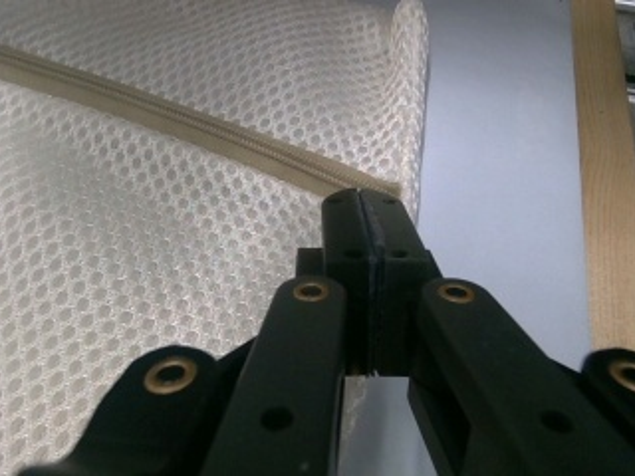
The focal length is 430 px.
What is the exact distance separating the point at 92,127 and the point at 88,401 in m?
0.072

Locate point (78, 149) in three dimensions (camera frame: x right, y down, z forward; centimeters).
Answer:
(-6.4, -2.4, 11.5)

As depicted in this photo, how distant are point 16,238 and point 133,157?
0.109 feet

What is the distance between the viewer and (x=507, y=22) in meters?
0.167

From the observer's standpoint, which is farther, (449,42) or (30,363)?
(449,42)

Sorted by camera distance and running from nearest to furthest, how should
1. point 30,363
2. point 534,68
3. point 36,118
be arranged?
point 30,363
point 36,118
point 534,68

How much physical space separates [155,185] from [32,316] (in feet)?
0.132

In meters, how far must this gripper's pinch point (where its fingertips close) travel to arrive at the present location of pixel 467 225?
0.031

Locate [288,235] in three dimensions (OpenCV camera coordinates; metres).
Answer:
(-0.007, -0.001, 0.099)

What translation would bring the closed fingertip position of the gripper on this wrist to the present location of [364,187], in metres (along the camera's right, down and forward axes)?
(-0.002, -0.019, -0.008)

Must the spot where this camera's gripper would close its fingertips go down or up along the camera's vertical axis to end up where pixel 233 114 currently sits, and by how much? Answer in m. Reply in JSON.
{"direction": "up", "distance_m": 0.042}

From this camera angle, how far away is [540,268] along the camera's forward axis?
0.376 feet

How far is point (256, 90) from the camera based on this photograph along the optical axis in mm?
127

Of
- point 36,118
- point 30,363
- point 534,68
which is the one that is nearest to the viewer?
point 30,363

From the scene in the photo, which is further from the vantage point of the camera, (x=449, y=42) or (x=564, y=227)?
(x=449, y=42)

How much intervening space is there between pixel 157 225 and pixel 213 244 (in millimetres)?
15

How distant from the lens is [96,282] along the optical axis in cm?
9.8

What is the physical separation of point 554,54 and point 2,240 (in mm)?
188

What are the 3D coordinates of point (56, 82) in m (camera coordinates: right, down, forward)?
(-0.075, -0.045, 0.124)

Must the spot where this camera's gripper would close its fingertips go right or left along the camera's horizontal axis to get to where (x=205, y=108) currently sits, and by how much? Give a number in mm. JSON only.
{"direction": "left", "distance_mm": 45}

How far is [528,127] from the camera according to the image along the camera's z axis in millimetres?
140

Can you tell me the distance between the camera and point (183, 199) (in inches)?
4.26

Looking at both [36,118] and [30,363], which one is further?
[36,118]

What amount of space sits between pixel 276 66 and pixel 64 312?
0.090 metres

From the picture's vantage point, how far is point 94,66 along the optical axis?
0.130 metres

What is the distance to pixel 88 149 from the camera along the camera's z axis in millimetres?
115

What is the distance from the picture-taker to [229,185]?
0.110 m
